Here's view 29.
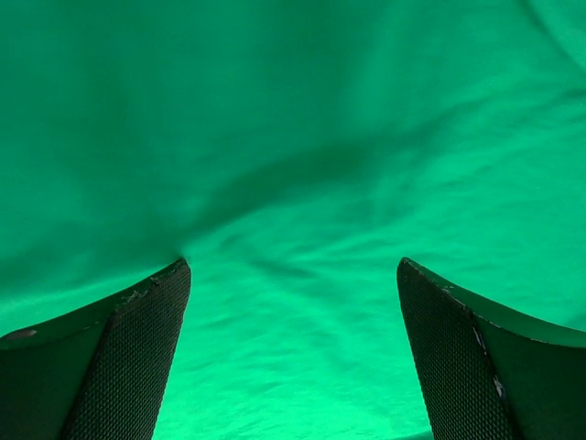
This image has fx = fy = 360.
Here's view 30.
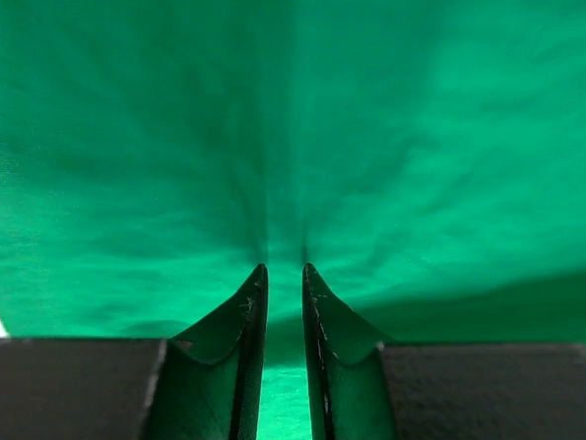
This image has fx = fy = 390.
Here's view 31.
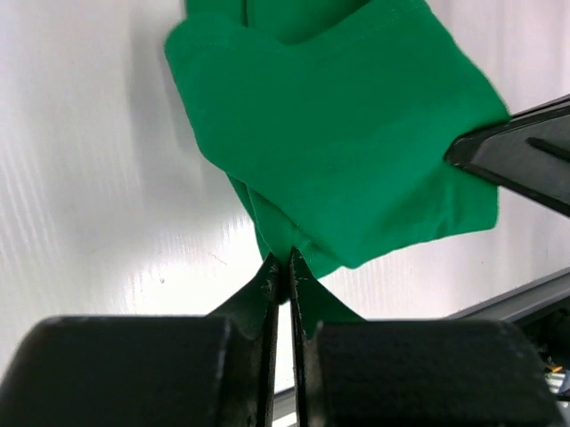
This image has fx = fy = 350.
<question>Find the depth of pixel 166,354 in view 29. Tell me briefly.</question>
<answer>About 123 mm from the camera.</answer>
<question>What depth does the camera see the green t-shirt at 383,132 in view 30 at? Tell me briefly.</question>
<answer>Roughly 111 mm.</answer>
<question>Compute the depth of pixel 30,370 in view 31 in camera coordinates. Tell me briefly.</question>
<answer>Somewhere near 32 mm.</answer>
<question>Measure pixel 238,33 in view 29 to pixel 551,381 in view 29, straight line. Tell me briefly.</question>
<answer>My estimate is 113 mm.</answer>
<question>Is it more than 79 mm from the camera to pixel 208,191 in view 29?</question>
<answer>Yes.</answer>
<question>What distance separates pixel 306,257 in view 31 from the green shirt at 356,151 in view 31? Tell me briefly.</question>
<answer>About 56 mm.</answer>
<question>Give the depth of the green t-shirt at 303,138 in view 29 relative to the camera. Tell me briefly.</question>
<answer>Around 132 mm.</answer>
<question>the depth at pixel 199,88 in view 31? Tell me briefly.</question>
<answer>173 mm from the camera.</answer>
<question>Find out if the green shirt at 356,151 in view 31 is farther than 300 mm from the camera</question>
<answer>No.</answer>
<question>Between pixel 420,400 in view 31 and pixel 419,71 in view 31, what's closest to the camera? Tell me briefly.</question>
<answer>Closer: pixel 420,400 in view 31</answer>
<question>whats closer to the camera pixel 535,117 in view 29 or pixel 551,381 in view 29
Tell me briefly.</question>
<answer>The nearer one is pixel 551,381 in view 29.</answer>
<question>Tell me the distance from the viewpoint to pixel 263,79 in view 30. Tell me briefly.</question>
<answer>Pixel 263,79 in view 30 sits about 99 mm away.</answer>
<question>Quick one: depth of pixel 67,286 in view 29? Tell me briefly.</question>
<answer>Maybe 151 mm.</answer>
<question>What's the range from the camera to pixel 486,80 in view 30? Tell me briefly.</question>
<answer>That's 100 mm.</answer>
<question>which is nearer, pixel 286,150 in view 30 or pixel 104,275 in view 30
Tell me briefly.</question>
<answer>Looks like pixel 286,150 in view 30.</answer>
